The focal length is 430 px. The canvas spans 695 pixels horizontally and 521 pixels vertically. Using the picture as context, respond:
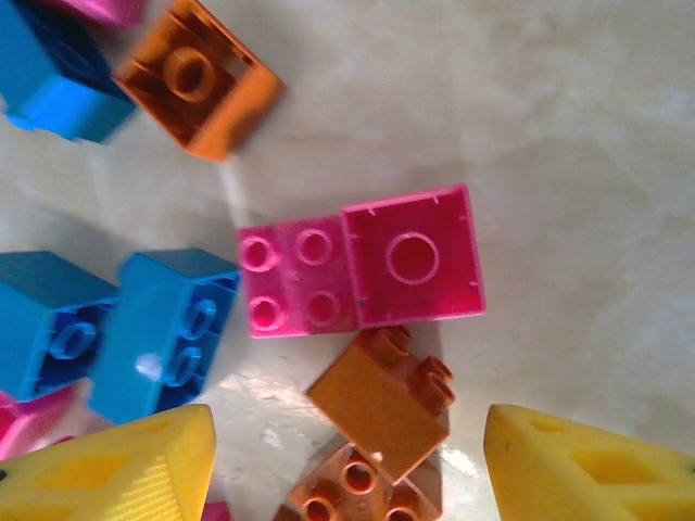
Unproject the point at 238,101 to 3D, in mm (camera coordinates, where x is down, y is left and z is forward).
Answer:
(-44, 29, 114)

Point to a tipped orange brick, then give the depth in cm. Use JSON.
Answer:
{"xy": [380, 403], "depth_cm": 10.1}

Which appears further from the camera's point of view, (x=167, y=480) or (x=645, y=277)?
(x=645, y=277)

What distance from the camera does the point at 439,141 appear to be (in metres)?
0.12

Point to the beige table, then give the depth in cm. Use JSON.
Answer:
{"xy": [565, 98], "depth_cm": 11.6}

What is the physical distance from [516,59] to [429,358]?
88mm

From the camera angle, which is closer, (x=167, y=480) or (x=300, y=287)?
(x=167, y=480)

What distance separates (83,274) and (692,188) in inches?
7.49

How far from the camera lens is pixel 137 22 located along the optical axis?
0.14m

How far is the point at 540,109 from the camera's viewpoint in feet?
0.39

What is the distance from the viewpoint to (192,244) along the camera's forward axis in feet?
0.47

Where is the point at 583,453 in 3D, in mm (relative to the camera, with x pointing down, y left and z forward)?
(31, -39, 70)

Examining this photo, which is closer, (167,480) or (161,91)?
(167,480)

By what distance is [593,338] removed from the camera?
4.71 inches

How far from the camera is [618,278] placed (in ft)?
0.38

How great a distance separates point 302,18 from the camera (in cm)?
13.0

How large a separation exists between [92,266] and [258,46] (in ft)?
0.32

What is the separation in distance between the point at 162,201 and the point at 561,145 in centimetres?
12.6

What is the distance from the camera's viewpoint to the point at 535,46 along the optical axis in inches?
4.60
